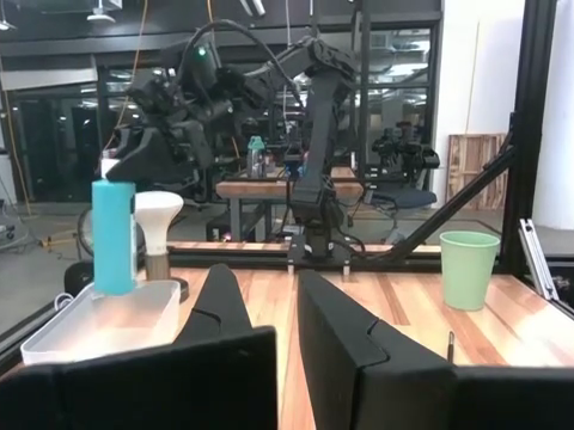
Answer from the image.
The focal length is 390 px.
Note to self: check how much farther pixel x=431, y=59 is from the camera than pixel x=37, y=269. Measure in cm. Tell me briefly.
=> Compared with pixel x=37, y=269, pixel x=431, y=59 is farther from the lens by 81 centimetres.
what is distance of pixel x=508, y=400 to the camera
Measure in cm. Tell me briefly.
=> The camera sees pixel x=508, y=400 at a depth of 4 centimetres.
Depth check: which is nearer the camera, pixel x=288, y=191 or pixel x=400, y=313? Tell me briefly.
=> Between pixel x=288, y=191 and pixel x=400, y=313, the lens is nearest to pixel x=400, y=313.
